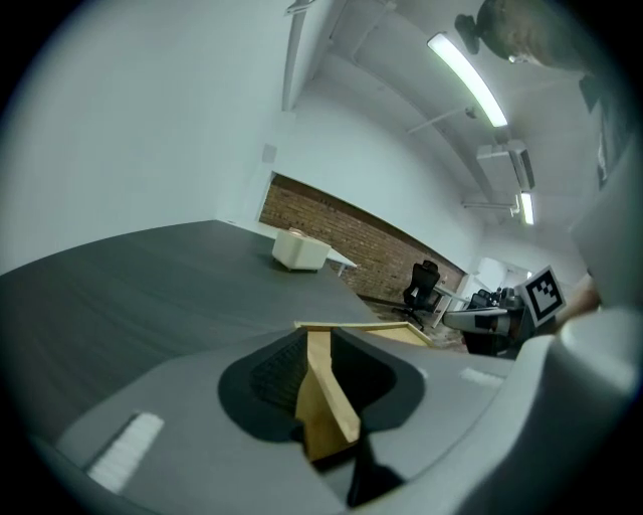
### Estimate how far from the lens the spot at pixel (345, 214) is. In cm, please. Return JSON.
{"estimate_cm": 212.2}

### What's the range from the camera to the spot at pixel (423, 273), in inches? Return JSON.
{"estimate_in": 80.4}

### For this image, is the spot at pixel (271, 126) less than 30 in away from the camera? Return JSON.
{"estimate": false}

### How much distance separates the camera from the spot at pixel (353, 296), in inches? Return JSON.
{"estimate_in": 21.0}

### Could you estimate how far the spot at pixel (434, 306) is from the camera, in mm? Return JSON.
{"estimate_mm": 2072}

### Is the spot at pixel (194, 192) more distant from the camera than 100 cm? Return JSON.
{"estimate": false}

